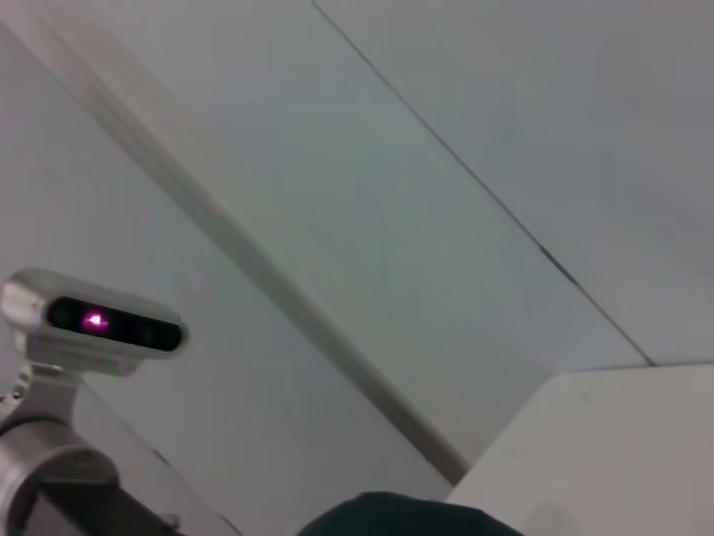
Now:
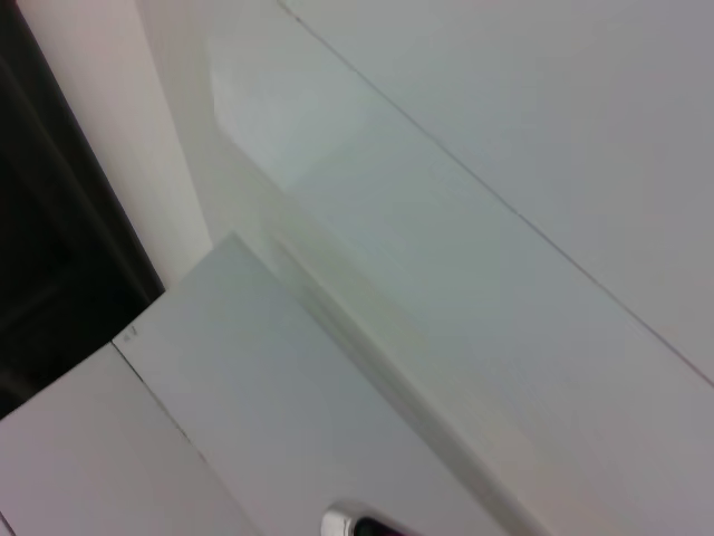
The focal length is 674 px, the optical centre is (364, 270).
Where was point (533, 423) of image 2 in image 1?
[325, 232]
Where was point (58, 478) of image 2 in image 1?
out of view
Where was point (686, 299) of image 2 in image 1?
[462, 97]
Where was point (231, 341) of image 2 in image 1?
out of view
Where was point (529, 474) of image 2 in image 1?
[323, 280]
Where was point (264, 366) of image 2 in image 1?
[37, 177]
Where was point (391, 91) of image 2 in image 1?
out of view
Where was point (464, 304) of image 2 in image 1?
[250, 105]
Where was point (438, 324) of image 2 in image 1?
[226, 128]
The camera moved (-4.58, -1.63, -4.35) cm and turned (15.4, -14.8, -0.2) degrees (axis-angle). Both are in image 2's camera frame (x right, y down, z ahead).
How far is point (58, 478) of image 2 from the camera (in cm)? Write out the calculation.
Same point in image 1: out of view, so can't triangulate
Estimated depth ≈ 130.1 cm
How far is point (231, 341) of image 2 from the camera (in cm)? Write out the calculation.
Same point in image 1: out of view, so can't triangulate
Estimated depth ≈ 130.7 cm
